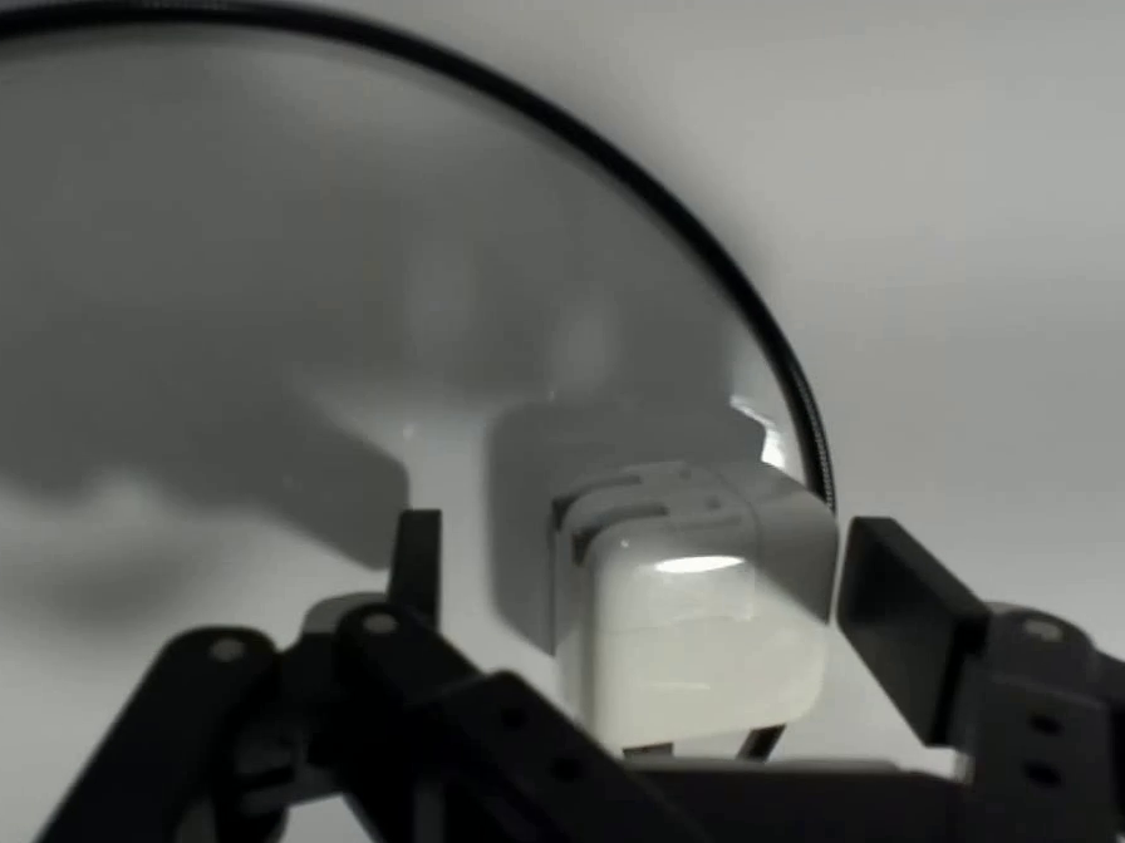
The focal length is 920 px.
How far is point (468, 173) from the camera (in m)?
0.156
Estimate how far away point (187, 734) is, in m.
0.096
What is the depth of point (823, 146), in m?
0.166
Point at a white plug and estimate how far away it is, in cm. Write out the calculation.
Pixel: (692, 550)
Endpoints: (555, 605), (828, 605)
Apparent span = 828 - 555 = 273 px
Actual span: about 4.9 cm
Depth = focal length * actual span / apparent span = 920 * 4.9 / 273 = 16.5 cm
